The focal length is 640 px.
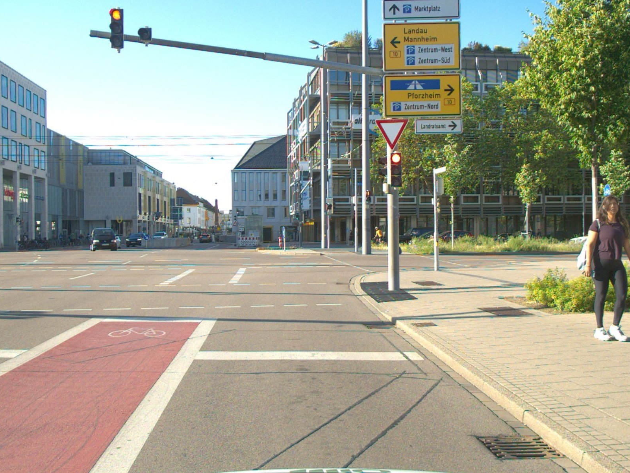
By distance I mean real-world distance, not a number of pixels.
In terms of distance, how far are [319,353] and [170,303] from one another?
577 centimetres

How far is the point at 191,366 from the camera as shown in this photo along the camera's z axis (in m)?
7.06

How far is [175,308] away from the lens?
12109 millimetres

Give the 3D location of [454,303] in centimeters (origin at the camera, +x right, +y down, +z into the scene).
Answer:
(274, 125, 1251)

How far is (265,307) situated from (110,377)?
6153 mm

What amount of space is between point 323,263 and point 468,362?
20.9m

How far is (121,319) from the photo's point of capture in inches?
418

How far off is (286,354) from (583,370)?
11.0 feet

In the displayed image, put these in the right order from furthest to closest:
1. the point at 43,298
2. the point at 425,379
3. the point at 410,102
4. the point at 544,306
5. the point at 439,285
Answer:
the point at 439,285, the point at 410,102, the point at 43,298, the point at 544,306, the point at 425,379

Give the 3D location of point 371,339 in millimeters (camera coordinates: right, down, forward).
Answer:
(800, 1369, 8936)

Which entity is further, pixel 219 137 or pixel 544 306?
pixel 219 137

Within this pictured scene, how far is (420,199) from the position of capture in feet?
236

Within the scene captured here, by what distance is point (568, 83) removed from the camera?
37.8ft

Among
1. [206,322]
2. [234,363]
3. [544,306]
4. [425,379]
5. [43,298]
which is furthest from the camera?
[43,298]

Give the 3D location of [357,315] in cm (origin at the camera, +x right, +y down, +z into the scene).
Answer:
(77, 136, 1159)

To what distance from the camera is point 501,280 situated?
17837 millimetres

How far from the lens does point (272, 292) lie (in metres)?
15.3

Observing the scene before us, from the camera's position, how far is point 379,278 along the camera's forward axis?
19.5 metres

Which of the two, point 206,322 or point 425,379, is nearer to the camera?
point 425,379

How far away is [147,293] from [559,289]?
9075mm

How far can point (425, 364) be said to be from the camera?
287 inches

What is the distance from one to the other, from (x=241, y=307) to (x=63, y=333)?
4.02 metres
